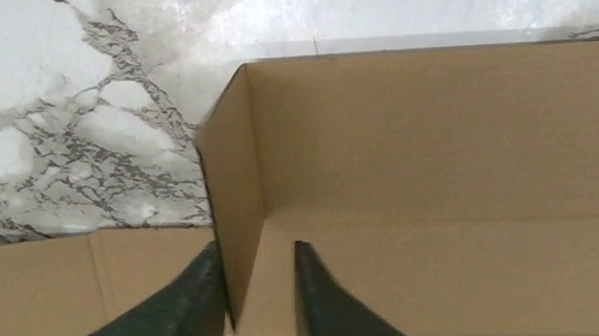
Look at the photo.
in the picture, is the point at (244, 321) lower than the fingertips yes
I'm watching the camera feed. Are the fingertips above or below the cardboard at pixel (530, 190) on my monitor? below
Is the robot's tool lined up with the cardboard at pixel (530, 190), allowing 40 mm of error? no
